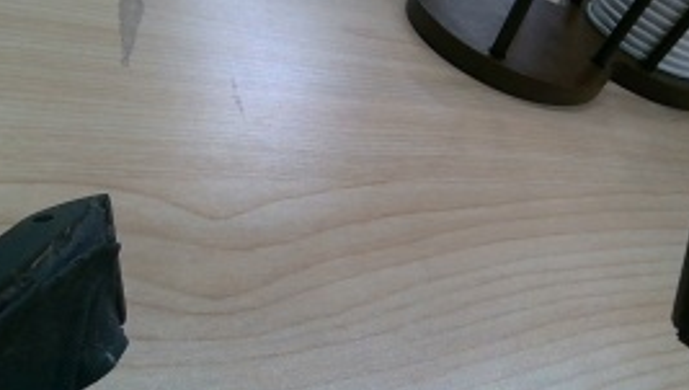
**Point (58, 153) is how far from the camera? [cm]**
14.9

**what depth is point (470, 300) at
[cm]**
15.8

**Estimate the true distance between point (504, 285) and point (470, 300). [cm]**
1.5

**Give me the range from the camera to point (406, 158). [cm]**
19.5

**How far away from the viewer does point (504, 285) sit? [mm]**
166

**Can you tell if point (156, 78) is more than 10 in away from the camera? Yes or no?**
no

